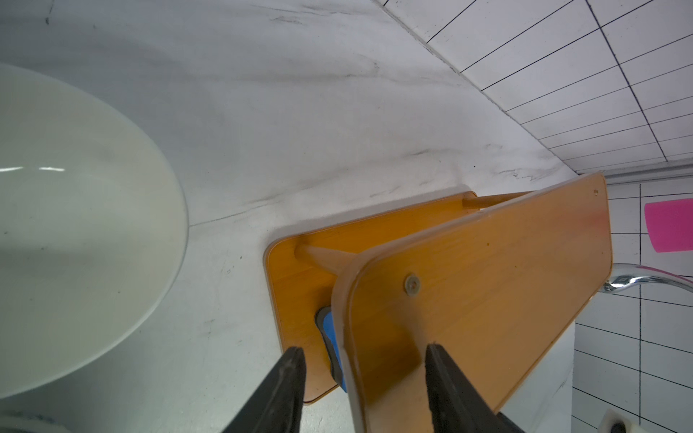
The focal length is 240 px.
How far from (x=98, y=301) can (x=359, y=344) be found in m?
0.148

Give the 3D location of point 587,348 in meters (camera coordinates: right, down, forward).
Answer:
(0.544, 0.292, 0.578)

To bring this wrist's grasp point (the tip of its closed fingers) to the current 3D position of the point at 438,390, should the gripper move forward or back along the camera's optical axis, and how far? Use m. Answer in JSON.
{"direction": "back", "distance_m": 0.023}

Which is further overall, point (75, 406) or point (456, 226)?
point (75, 406)

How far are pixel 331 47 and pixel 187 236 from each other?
0.215 meters

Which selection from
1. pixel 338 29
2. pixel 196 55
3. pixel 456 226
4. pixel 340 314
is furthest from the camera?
pixel 338 29

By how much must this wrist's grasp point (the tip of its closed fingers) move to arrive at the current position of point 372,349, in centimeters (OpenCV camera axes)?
(0.5, -0.8, -1.1)

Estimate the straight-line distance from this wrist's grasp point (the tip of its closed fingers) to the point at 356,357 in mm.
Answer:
17

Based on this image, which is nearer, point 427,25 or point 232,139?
point 232,139

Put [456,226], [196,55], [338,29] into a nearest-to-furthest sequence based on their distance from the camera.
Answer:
[456,226] → [196,55] → [338,29]

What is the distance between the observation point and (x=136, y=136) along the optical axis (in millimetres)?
112

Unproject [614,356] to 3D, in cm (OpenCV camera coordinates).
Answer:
(56.9, 28.9, 53.9)

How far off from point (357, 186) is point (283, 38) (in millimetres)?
140

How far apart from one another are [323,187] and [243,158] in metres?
0.072

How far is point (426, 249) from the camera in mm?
99

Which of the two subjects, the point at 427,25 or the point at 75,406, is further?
the point at 427,25

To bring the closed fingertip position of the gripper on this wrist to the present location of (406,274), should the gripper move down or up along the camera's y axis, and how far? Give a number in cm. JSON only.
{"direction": "up", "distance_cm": 3.0}

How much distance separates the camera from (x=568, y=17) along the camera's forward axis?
28.0 cm

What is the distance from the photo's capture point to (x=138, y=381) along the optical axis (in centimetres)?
15.7

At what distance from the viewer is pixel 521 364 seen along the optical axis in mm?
139

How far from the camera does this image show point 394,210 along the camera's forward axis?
0.896ft

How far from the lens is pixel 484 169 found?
1.242ft

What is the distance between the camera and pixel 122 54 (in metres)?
0.158

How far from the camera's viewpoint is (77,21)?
0.148 m

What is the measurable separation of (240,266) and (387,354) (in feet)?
0.480

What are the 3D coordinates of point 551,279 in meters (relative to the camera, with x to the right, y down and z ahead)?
(0.130, 0.039, 0.164)

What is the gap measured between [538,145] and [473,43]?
0.266 m
